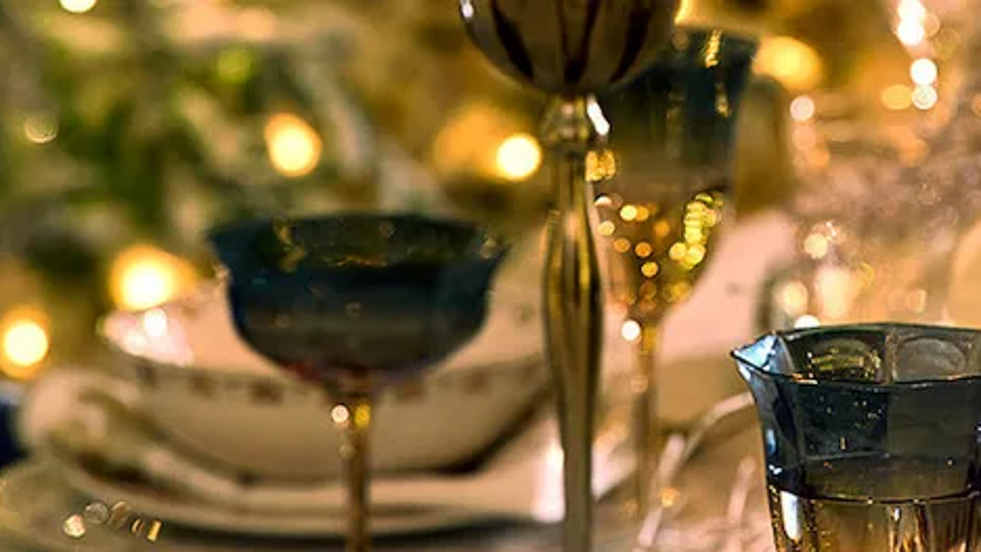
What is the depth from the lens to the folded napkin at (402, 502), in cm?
213.0
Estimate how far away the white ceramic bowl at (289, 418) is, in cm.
212.2
